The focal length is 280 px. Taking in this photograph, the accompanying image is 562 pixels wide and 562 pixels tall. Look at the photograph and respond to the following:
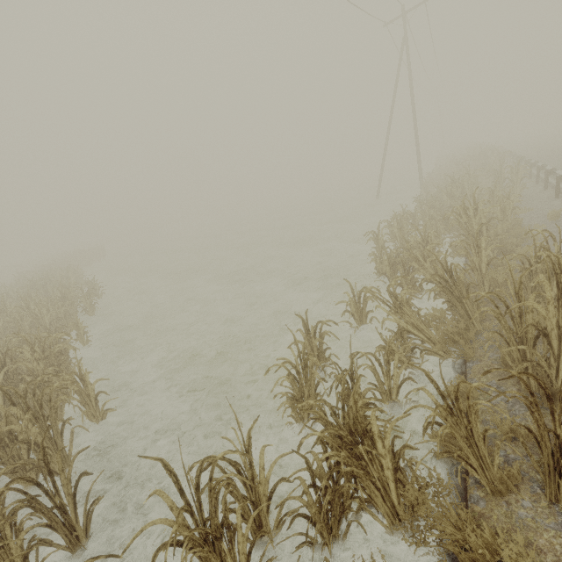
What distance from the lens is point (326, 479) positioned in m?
2.67

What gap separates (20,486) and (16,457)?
909mm

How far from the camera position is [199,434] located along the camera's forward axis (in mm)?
5258

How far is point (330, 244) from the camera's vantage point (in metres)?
16.7

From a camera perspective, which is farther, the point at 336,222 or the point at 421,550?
the point at 336,222

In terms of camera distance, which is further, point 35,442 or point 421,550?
point 35,442

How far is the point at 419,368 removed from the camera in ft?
8.92

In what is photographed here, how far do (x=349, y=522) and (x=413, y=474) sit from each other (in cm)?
81

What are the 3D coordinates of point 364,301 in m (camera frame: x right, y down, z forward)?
(1.91, 0.47, 6.40)

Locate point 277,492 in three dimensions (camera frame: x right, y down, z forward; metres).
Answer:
(-0.06, 2.99, 3.98)

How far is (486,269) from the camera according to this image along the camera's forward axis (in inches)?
229

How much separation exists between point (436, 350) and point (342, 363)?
79.9 inches

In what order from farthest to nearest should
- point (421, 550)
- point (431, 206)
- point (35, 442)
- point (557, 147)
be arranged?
point (557, 147) > point (431, 206) > point (35, 442) > point (421, 550)

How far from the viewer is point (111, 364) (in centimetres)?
849

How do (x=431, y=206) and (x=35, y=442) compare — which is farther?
(x=431, y=206)

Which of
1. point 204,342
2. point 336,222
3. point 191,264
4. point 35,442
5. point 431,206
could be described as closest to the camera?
point 35,442

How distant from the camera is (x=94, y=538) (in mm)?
3799

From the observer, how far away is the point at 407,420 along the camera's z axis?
4633 millimetres

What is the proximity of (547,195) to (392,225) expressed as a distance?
701 cm

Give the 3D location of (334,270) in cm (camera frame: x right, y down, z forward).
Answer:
(234, -48, 1238)

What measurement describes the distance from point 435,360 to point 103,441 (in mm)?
6715

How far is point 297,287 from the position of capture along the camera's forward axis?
37.7 feet
